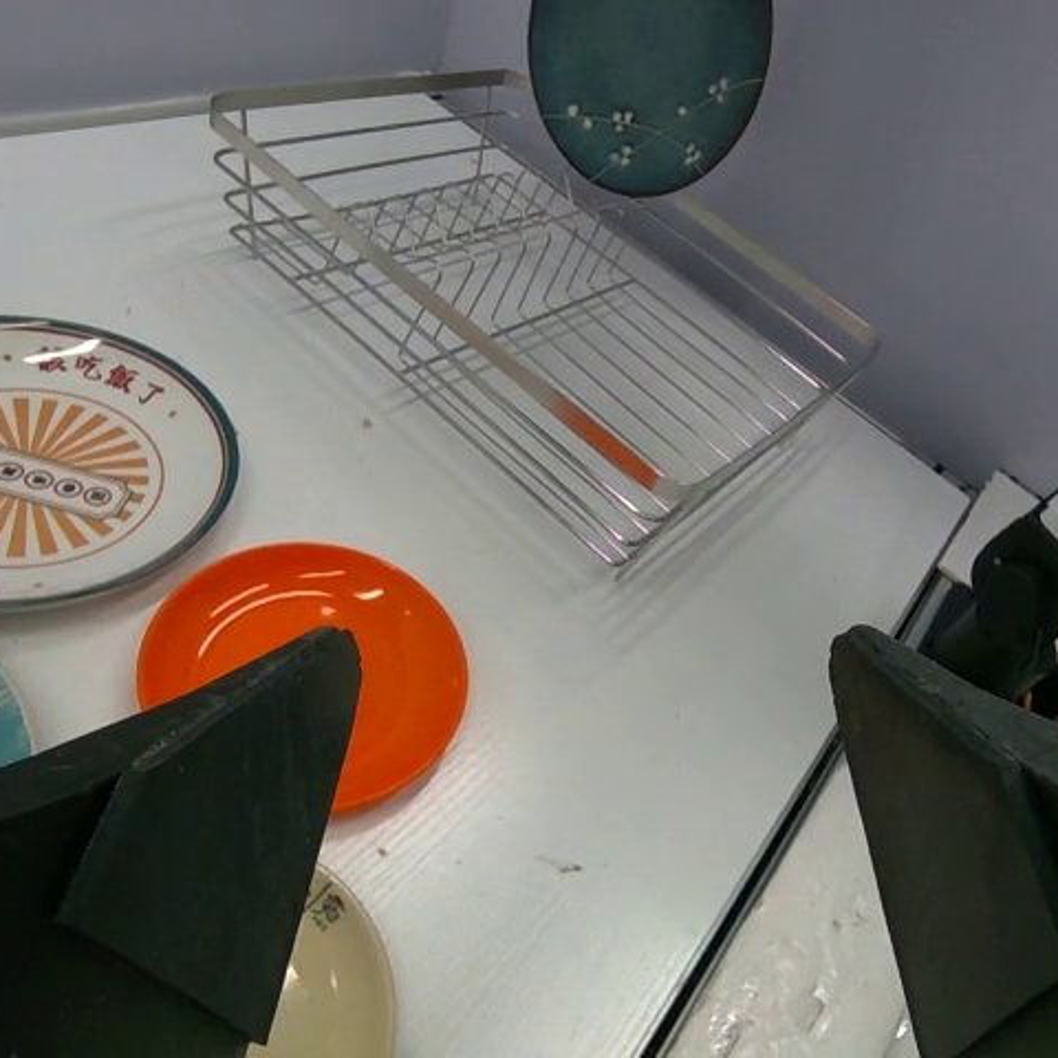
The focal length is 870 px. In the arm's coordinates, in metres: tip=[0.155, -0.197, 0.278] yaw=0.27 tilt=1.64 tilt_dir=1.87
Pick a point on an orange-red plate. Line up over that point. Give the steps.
Orange-red plate: at (393, 638)
Going straight down, the gripper lands at: (365, 1031)
Offset right in the picture ≈ -0.023 m (as if seen from straight overhead; perspective puts the point's pixel right of the landing spot)
Offset up in the picture ≈ 0.185 m
Picture right, in the arm's axes = (cos(yaw), sin(yaw)) = (cos(0.27), sin(0.27)) = (0.964, 0.267)
Picture up, in the arm's axes = (-sin(yaw), cos(yaw)) = (-0.267, 0.964)
Move = offset right × picture right + offset up × picture up = -0.023 × (0.964, 0.267) + 0.185 × (-0.267, 0.964) = (-0.072, 0.172) m
Target = tip + move = (0.155, -0.197) + (-0.072, 0.172) = (0.083, -0.025) m
Length of the move = √((-0.072)² + 0.172²) = 0.186 m
Lined up before moving (within 0.02 m)? 0.186 ≥ 0.02, so no
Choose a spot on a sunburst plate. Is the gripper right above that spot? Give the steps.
Sunburst plate: at (40, 463)
Going straight down, the gripper lands at: (365, 1031)
Offset right in the picture ≈ -0.216 m
Offset up in the picture ≈ 0.242 m
Picture right, in the arm's axes = (cos(yaw), sin(yaw)) = (cos(0.27), sin(0.27)) = (0.964, 0.267)
Picture up, in the arm's axes = (-sin(yaw), cos(yaw)) = (-0.267, 0.964)
Move = offset right × picture right + offset up × picture up = -0.216 × (0.964, 0.267) + 0.242 × (-0.267, 0.964) = (-0.273, 0.176) m
Target = tip + move = (0.155, -0.197) + (-0.273, 0.176) = (-0.118, -0.021) m
Length of the move = √((-0.273)² + 0.176²) = 0.325 m
Lined up (within 0.02 m)? 0.325 ≥ 0.02, so no
